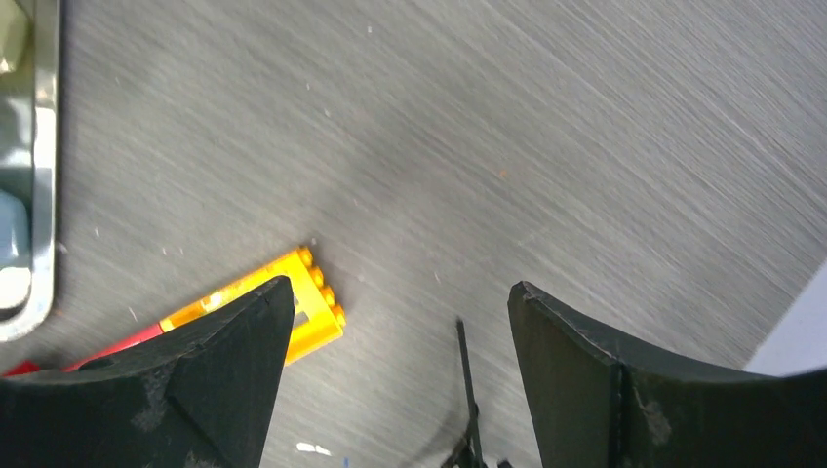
end effector to the metal tray seen at (29, 88) axial: 16.1 centimetres
required lateral move for the metal tray seen at (29, 88): Left
